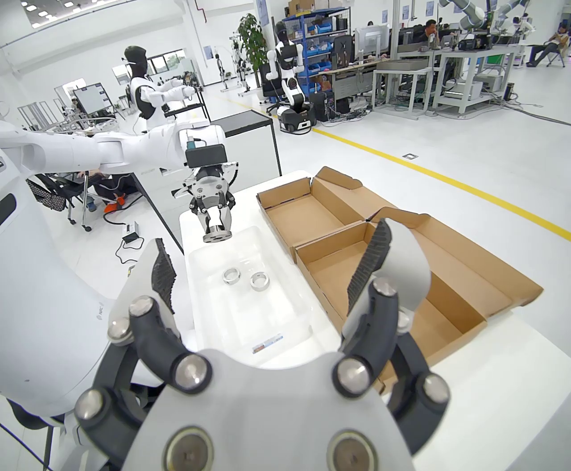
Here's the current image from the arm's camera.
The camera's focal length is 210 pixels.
[request] What is the depth value of the surface at (328,290) (cm)? Digits only.
[reply] 50.7
[request] What is the depth value of the surface at (233,136) (cm)? Digits only.
[reply] 105.7
[request] What is the depth value of the surface at (239,220) (cm)? Digits only.
[reply] 79.2
